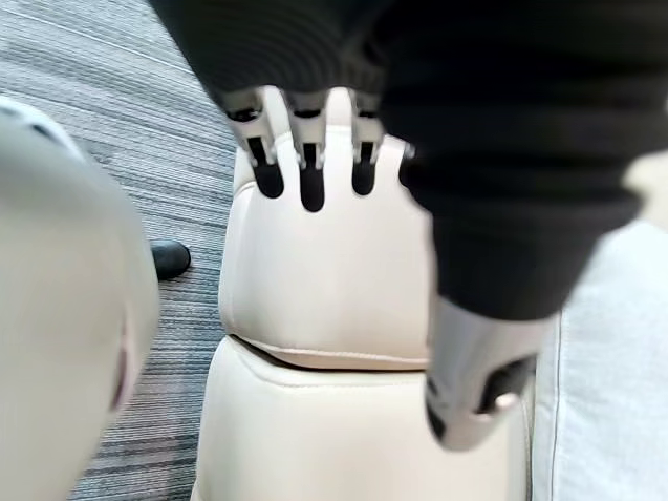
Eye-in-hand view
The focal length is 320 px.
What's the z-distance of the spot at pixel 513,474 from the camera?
28.8 centimetres

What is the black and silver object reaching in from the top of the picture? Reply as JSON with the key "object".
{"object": "robot hand"}

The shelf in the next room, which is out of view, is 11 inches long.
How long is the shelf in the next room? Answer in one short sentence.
The shelf is 11 inches long.

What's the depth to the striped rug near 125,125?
54.0 centimetres

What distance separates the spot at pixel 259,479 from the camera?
23.4 centimetres

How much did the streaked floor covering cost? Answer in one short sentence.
I can't tell its price from the photo.

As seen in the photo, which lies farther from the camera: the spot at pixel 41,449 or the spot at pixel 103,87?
the spot at pixel 103,87

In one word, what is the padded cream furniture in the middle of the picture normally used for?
Sitting

